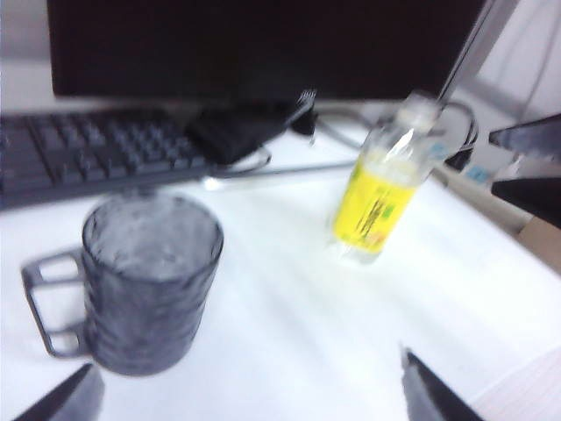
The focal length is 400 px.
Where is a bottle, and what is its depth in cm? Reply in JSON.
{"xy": [394, 162], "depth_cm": 33.1}
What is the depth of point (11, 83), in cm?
38.3
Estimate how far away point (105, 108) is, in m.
0.445
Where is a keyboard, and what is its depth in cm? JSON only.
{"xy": [67, 155], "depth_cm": 36.1}
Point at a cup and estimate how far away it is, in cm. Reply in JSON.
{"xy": [146, 258], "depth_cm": 23.3}
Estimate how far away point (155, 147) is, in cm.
41.2
